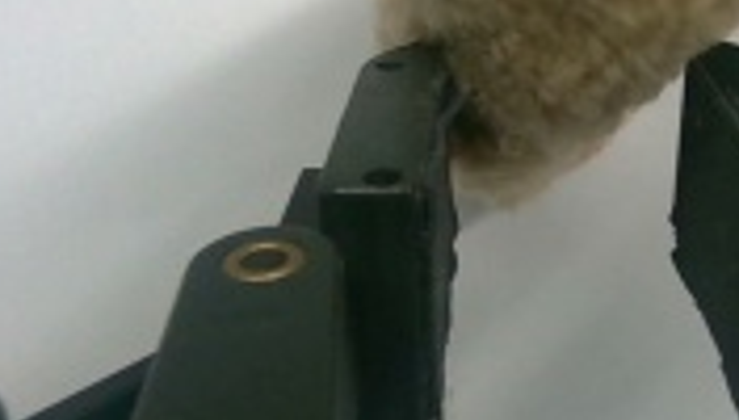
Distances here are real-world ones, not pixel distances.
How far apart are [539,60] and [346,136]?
0.025m

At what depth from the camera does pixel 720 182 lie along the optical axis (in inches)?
3.60

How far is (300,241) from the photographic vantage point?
80mm

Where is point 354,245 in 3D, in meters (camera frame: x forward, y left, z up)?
(0.083, 0.001, -0.003)

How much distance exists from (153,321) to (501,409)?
5.7 centimetres

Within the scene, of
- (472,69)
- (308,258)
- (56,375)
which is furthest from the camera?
(56,375)

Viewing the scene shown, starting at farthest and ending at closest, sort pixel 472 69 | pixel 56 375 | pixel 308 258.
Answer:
pixel 56 375 > pixel 472 69 > pixel 308 258

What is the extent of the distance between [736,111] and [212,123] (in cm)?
9.9

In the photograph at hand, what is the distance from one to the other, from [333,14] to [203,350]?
11.5 cm

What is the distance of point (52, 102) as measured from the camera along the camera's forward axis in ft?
0.539

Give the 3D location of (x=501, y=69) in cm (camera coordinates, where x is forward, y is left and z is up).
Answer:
(10.4, -1.6, 1.6)

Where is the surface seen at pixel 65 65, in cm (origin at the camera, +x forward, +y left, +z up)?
(16.7, 5.2, 2.5)

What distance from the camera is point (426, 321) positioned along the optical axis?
0.085m

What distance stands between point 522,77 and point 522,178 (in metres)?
0.021

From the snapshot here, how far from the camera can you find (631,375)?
5.90 inches

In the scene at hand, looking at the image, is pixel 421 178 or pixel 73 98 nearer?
pixel 421 178

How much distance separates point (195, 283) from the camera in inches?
3.03

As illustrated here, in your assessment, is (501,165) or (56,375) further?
(56,375)

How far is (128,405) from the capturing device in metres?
0.075

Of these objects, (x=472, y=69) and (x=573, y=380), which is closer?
(x=472, y=69)

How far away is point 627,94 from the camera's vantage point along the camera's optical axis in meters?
0.101

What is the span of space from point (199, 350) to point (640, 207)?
0.112 m

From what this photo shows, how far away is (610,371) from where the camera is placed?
5.90 inches
